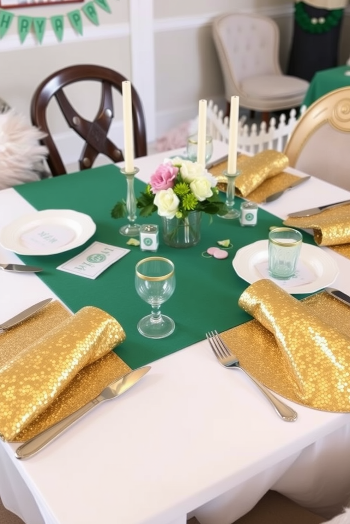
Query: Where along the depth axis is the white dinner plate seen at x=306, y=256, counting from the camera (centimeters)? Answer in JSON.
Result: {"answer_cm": 205}
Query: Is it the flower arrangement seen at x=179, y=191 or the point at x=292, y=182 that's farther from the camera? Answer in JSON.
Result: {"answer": "point at x=292, y=182"}
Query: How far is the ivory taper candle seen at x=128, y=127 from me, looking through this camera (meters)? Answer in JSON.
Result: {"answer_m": 2.10}
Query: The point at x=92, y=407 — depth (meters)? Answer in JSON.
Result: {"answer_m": 1.63}
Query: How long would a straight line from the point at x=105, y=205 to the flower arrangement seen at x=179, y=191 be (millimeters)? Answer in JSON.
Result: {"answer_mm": 435}
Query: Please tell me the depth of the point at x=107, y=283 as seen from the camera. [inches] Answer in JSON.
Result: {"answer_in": 78}
